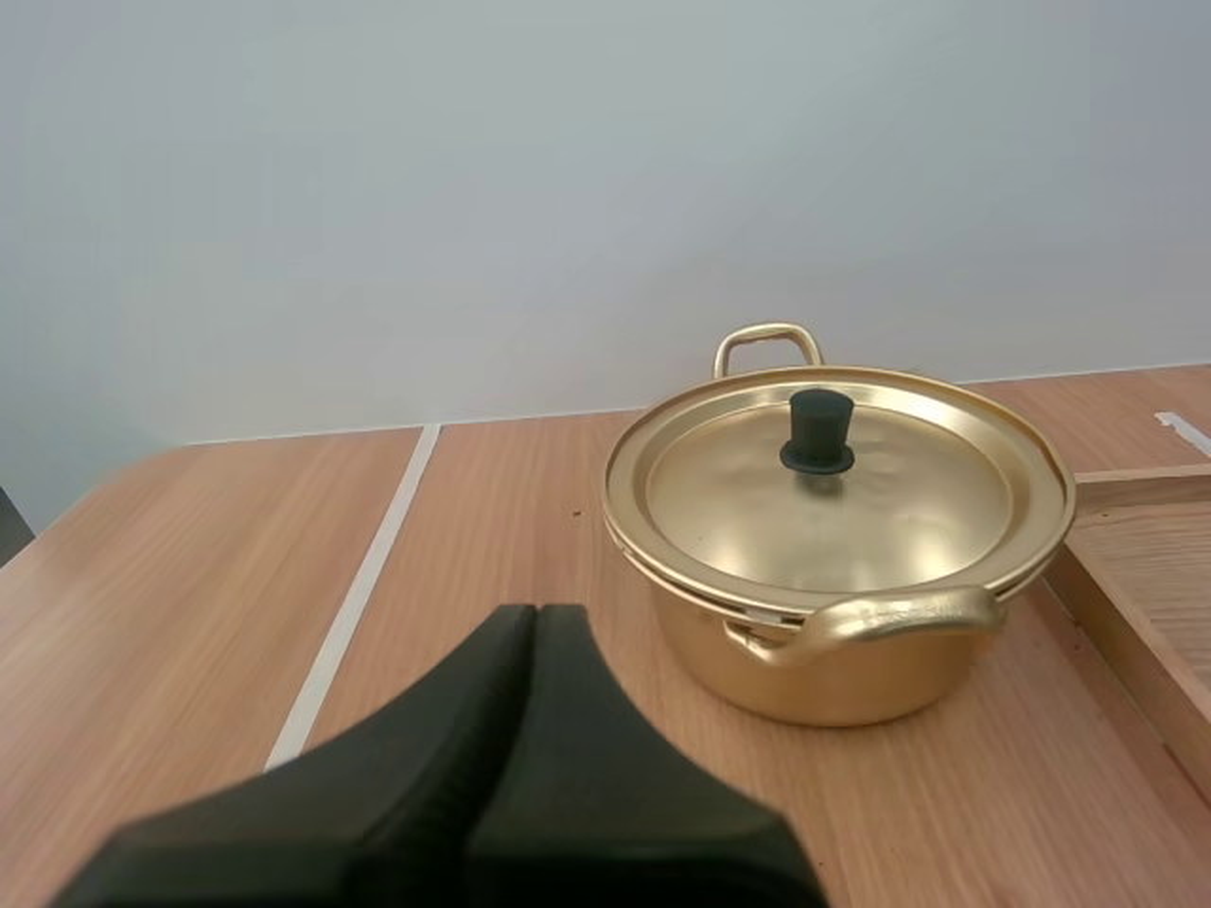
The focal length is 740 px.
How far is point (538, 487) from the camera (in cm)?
42.6
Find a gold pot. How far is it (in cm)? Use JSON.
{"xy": [839, 524], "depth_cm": 24.9}
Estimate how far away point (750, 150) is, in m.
0.414
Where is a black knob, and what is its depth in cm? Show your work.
Position in the image: (818, 449)
Endpoints: (817, 388), (817, 473)
Span in pixels = 473 − 388 = 85 px
True span ≈ 3.2 cm
Depth = focal length × true span / span in pixels = 740 × 3.2 / 85 = 27.9 cm
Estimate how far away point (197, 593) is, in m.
0.368
